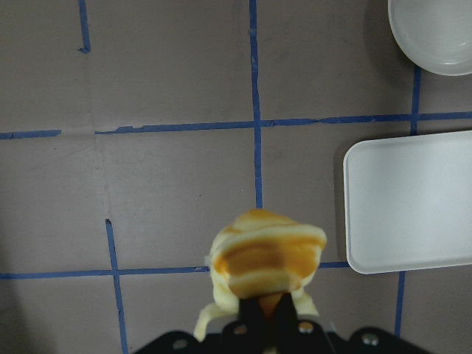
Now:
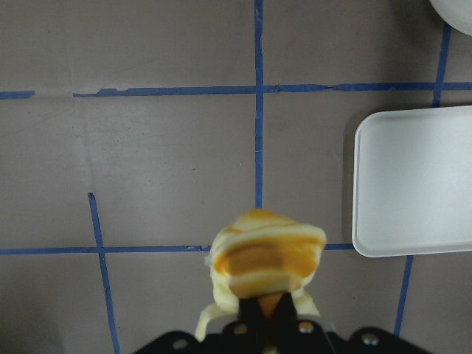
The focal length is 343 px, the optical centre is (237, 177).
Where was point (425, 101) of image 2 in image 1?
[403, 130]
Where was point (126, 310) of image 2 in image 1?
[138, 330]
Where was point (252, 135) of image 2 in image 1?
[252, 164]
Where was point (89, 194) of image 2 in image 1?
[106, 220]
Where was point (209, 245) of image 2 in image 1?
hidden
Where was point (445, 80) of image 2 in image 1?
[419, 112]
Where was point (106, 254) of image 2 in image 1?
[120, 276]
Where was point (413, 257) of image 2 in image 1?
[405, 273]
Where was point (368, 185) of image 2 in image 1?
[358, 206]
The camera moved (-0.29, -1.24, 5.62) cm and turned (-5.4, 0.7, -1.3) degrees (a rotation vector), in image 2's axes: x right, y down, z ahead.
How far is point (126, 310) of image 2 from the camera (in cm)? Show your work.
In image 1: (138, 330)
Lens distortion: small
Without the rotation = (138, 330) rotated by (5.4, -0.7, 1.3) degrees = (134, 291)
Shift in y = 291 - 310 = -19 px
Pixels from centre = 291 - 177 = 114 px
Depth = (focal length * move down - pixels from centre * move ahead) / shift = (343 * (-1.24) - 114 * 5.62) / (-19) = (-425.32 - 640.68) / (-19) = -1066 / (-19) = 56.1 cm
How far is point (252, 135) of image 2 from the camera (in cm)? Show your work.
In image 1: (252, 164)
Lens distortion: small
Without the rotation = (252, 164) rotated by (5.4, -0.7, 1.3) degrees = (249, 132)
Shift in x = 249 - 252 = -3 px, too small to triangulate
Depth by eye: about 47.6 cm
